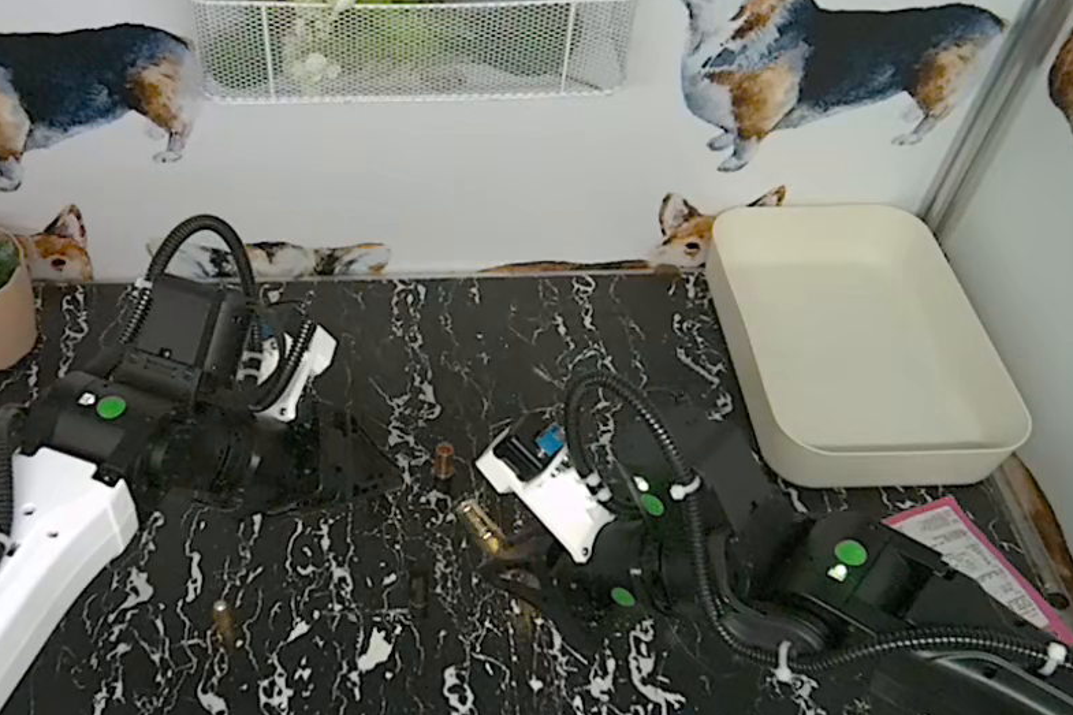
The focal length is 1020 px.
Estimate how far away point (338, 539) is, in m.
1.014
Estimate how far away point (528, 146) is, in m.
1.137
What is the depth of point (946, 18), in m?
1.027
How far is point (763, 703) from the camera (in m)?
0.905
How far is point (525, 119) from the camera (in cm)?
111.3
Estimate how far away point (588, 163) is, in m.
1.160
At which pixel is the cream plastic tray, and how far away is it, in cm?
(879, 401), 76.9 cm
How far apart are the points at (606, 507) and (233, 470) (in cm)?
23.5
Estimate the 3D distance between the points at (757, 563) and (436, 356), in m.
0.632
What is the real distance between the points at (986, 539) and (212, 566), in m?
0.764
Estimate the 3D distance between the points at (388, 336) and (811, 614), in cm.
72.1
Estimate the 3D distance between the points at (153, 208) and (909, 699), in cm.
94.5
